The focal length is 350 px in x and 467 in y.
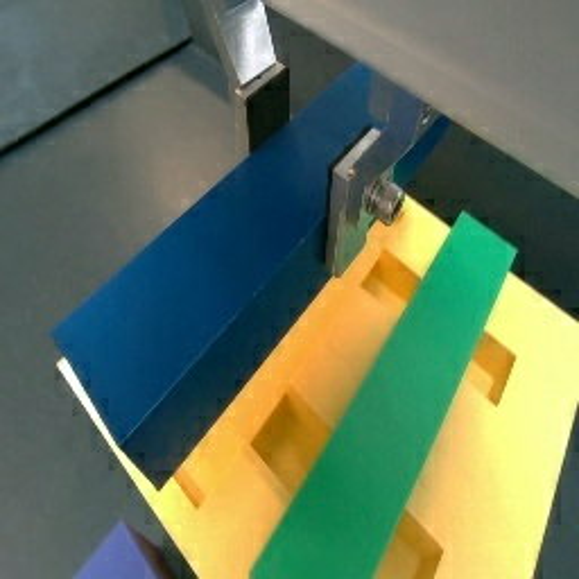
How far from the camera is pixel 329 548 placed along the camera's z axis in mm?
137

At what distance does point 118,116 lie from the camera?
373mm

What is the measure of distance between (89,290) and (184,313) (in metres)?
0.213

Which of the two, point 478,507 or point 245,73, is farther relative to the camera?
point 478,507

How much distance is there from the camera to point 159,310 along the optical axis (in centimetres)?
10.3

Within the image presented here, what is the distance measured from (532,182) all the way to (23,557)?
0.374 meters

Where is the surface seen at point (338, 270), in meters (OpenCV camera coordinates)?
(0.020, -0.005, 0.131)

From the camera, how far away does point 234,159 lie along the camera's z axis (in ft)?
1.161

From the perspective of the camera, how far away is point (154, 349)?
98 millimetres

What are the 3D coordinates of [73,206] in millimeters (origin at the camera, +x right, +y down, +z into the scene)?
(-188, -55, 313)

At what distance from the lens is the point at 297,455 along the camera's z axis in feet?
0.674

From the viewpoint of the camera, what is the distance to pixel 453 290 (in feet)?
0.647

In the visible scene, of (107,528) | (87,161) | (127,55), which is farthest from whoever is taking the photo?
(127,55)

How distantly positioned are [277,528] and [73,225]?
26.8 cm

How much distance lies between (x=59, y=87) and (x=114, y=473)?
0.308 m

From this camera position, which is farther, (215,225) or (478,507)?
(478,507)

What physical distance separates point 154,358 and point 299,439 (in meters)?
0.133

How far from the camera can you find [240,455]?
0.581 feet

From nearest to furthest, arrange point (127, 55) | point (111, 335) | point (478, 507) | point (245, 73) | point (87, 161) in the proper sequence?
point (111, 335)
point (245, 73)
point (478, 507)
point (87, 161)
point (127, 55)

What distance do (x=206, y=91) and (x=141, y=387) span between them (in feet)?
1.204

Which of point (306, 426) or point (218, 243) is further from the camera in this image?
point (306, 426)

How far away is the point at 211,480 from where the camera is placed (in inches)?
7.07

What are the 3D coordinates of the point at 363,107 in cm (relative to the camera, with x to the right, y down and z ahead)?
(3.3, -5.7, 14.7)
